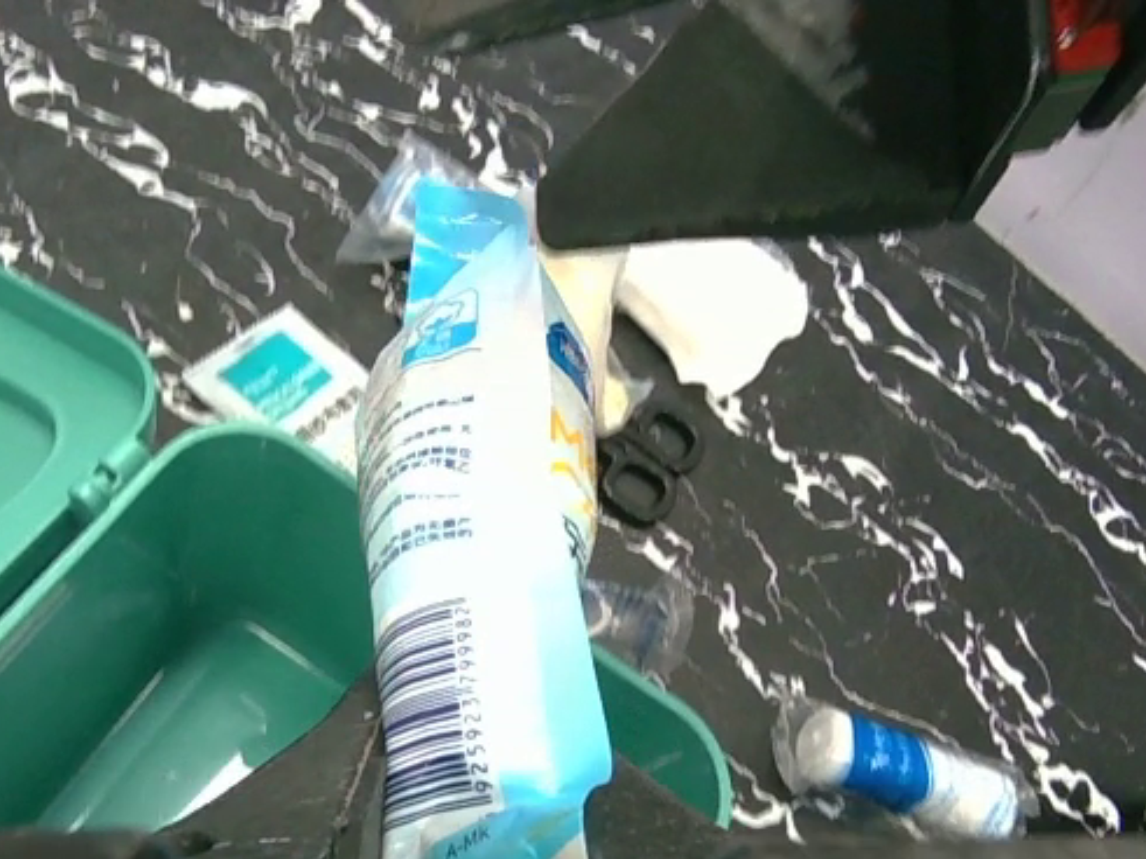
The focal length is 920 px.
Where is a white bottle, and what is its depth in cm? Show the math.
Pixel: (948, 792)
Edge pixels: (774, 737), (1026, 814)
Span in the image = sqrt((1026 - 774)^2 + (814 - 737)^2) = 264 px
Real span ≈ 10.1 cm
Distance from the camera = focal length * real span / span in the image = 920 * 10.1 / 264 = 35.2 cm
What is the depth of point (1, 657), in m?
0.189
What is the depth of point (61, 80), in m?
0.394
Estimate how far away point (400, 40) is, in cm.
46.0
